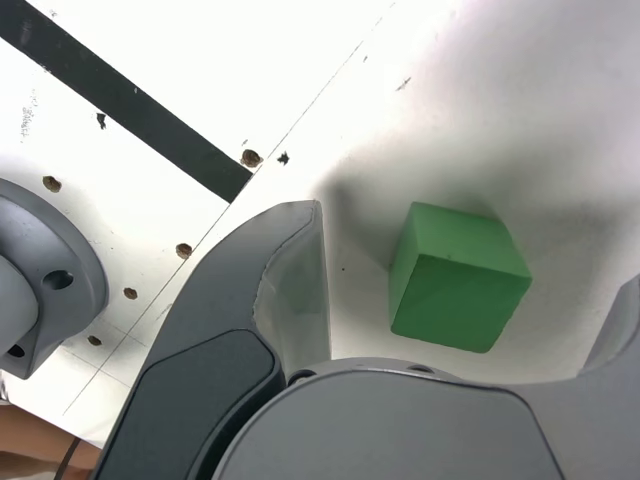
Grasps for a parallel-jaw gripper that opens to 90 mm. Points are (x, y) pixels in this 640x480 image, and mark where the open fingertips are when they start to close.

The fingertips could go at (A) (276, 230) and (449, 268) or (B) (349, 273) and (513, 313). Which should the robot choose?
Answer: B

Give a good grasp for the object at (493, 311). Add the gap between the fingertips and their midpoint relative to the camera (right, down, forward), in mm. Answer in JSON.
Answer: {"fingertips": [[371, 322], [447, 155]], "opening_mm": 89, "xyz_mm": [37, 4, 167]}

